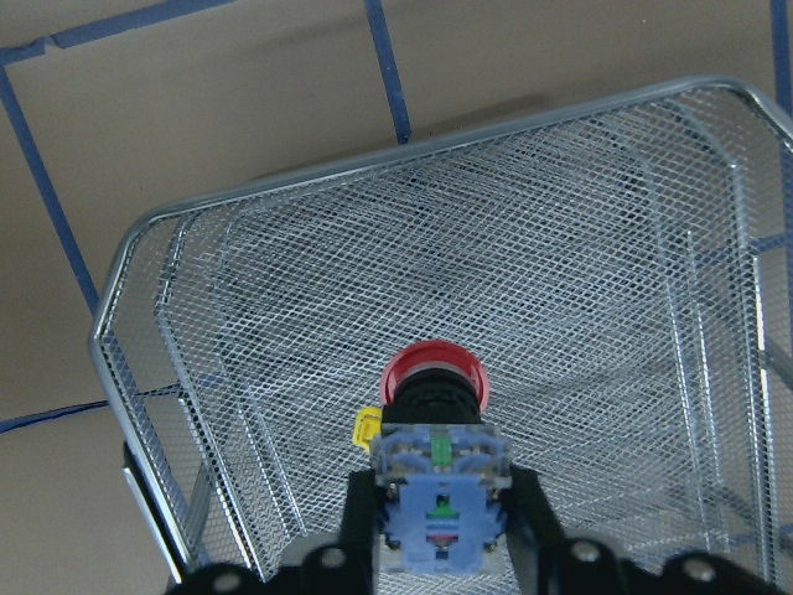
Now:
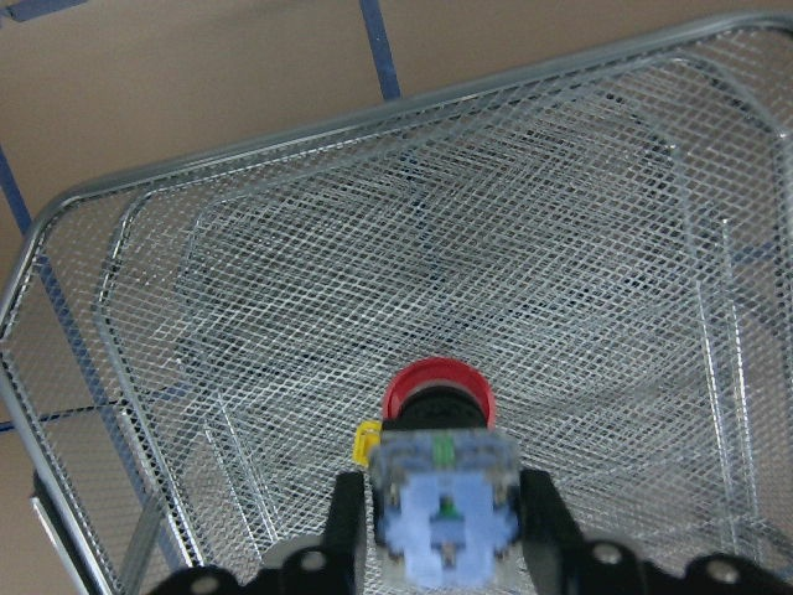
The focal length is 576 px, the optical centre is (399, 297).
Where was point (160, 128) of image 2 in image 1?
[191, 145]
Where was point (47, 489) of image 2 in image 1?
[136, 461]
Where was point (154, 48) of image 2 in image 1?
[186, 74]
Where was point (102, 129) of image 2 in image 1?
[137, 145]
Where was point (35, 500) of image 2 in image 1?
[125, 470]
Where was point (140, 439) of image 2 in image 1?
[194, 419]
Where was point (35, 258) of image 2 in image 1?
[125, 267]
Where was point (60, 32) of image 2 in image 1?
[99, 58]
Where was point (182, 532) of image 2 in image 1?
[228, 500]
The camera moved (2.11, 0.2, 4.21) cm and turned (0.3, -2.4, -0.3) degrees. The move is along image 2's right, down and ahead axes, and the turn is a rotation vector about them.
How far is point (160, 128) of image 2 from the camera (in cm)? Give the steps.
Match in image 1: (191, 145)
Lens distortion: small
Corrected for the turn = (191, 145) rotated by (-0.3, 2.4, 0.3) degrees = (219, 149)
Parallax in x = 219 - 160 = 59 px
Pixels from centre = 219 - 399 = -180 px
Depth = (focal length * move right - pixels from centre * move ahead) / parallax = (576 * 2.11 - (-180) * 4.21) / 59 = (1215.36 - (-757.8)) / 59 = 1973.16 / 59 = 33.4 cm
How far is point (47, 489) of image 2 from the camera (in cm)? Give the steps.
Match in image 1: (136, 461)
Lens distortion: small
Corrected for the turn = (136, 461) rotated by (-0.3, 2.4, 0.3) degrees = (163, 460)
Parallax in x = 163 - 47 = 116 px
Pixels from centre = 163 - 399 = -236 px
Depth = (focal length * move right - pixels from centre * move ahead) / parallax = (576 * 2.11 - (-236) * 4.21) / 116 = (1215.36 - (-993.56)) / 116 = 2208.92 / 116 = 19.0 cm
